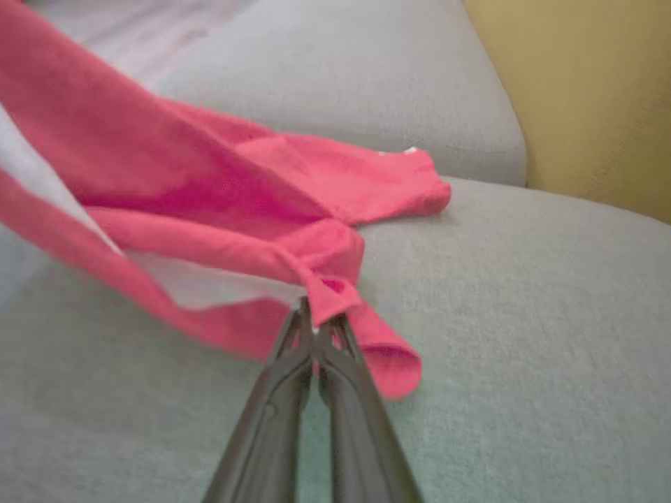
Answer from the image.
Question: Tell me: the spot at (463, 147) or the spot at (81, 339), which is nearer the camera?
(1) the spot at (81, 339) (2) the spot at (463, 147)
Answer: (1)

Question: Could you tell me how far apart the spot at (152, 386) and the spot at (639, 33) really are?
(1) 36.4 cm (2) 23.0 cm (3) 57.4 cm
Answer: (3)

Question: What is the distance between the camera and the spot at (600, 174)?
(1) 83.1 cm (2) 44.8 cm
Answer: (2)

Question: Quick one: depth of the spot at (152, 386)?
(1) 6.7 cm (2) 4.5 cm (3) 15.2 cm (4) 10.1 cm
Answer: (3)

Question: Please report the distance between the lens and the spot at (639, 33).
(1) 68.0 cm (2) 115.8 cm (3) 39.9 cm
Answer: (3)

